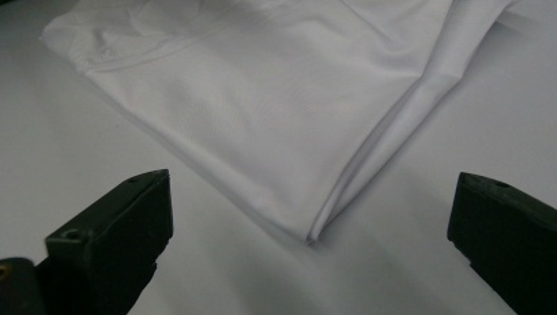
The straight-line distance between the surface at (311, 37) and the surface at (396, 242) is 13.1 centimeters.
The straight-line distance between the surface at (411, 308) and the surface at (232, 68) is 14.9 centimeters.
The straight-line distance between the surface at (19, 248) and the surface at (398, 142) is 17.9 centimeters.
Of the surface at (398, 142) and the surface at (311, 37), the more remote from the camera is the surface at (311, 37).
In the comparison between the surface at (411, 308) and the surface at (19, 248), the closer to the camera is the surface at (411, 308).
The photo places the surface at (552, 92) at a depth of 16.1 centimeters.
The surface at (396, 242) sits 12.1 centimeters from the camera.
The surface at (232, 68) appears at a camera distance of 17.6 centimeters.
